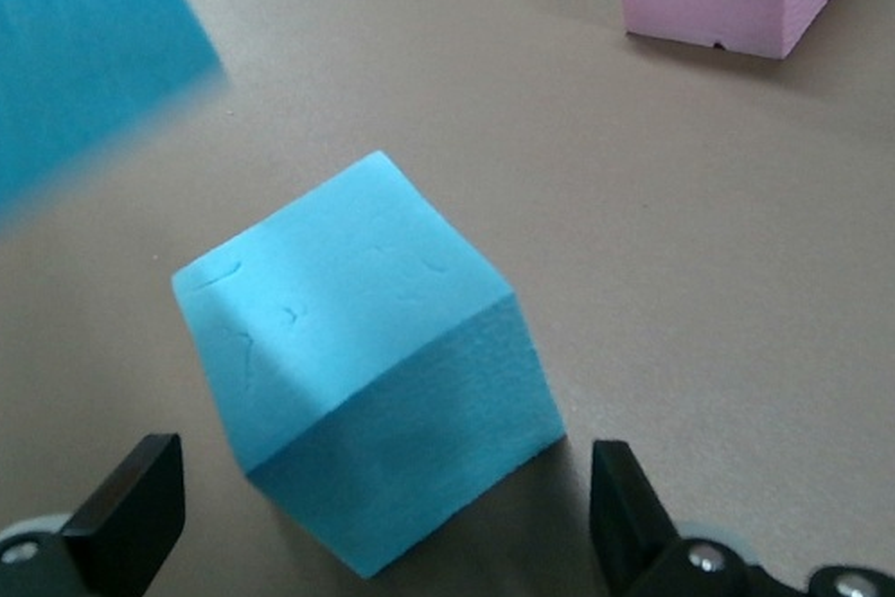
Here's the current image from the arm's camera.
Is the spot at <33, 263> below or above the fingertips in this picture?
above
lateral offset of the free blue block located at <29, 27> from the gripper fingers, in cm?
left 5.2 centimeters
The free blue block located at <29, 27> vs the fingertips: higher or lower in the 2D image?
higher
